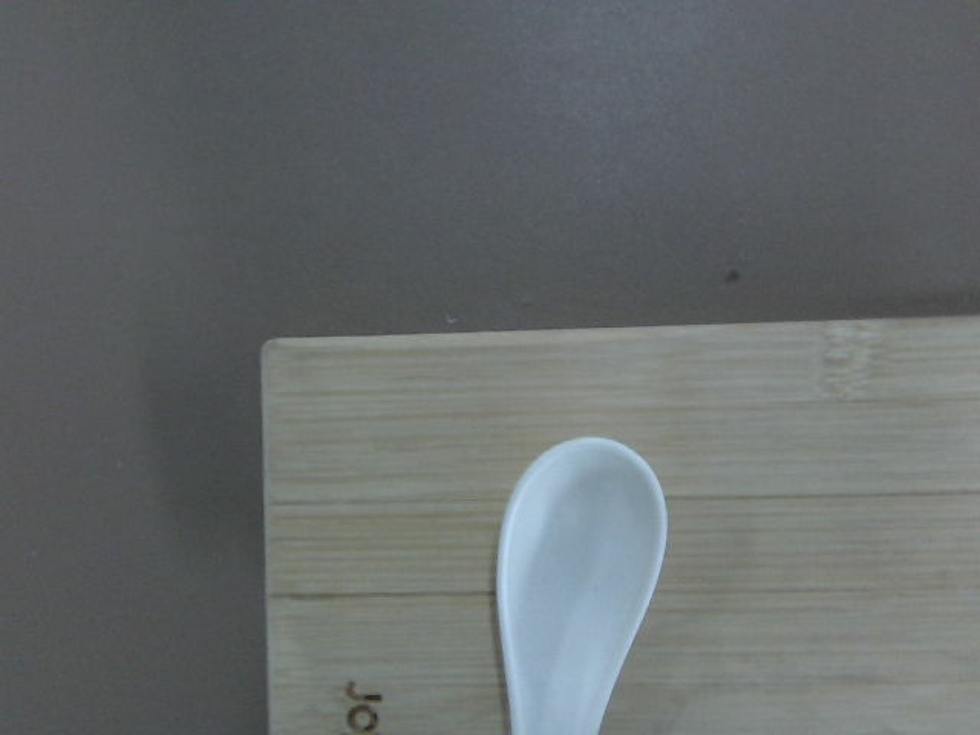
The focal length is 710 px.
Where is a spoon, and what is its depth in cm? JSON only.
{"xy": [584, 535], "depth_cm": 16.8}
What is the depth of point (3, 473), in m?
0.196
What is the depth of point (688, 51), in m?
0.189
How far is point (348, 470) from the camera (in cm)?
17.5
